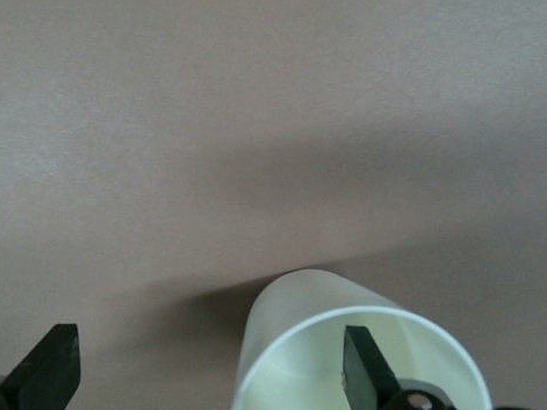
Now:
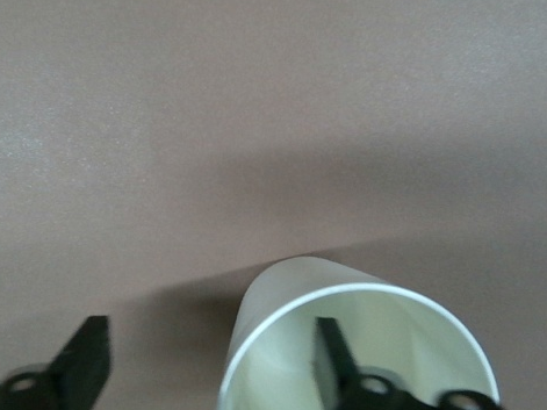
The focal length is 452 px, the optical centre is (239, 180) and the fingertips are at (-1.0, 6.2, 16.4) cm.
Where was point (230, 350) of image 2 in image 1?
[243, 361]
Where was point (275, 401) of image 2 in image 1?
[283, 408]
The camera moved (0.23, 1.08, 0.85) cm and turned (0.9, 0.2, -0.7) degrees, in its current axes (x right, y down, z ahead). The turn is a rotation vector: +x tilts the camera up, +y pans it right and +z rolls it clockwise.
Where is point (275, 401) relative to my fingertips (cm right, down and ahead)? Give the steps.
Match in image 1: (283, 408)
Lens distortion: small
Without the rotation = (283, 408) rotated by (-0.9, -0.2, 0.7) degrees = (279, 417)
Disparity in y = 417 − 401 = 16 px
Pixels from centre = 417 − 180 = 237 px
Depth = (focal length × move down − pixels from centre × move ahead) ÷ disparity = (452 × 1.08 − 237 × 0.85) ÷ 16 = (488.16 − 201.45) ÷ 16 = 286.71 ÷ 16 = 17.9 cm
Right of the camera = (x − centre x) × depth ÷ focal length = (275 − 239) × 17.9 ÷ 452 = 1.4 cm
Down from the camera = (y − centre y) × depth ÷ focal length = (401 − 180) × 17.9 ÷ 452 = 8.8 cm
Offset = (right, down, depth) − fingertips = (1.4, 8.8, 17.9) − (-1.0, 6.2, 16.4) = (2.4, 2.6, 1.5) cm
Would closing now pinch that exact spot? no
